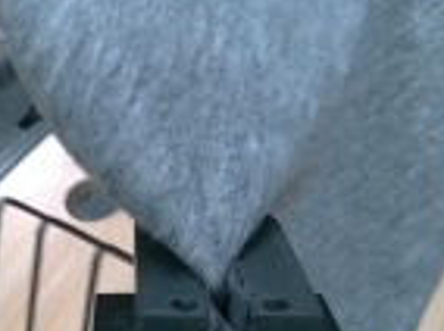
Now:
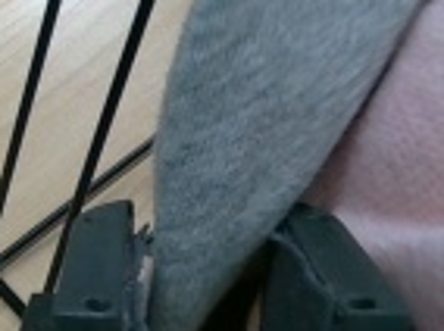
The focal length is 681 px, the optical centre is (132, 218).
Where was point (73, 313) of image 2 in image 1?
on the gripper
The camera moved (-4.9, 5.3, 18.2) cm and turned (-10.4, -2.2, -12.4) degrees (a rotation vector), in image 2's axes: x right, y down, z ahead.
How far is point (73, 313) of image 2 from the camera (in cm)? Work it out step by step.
Match in image 1: it moves with the camera, so can't triangulate
Estimated depth: about 7.6 cm
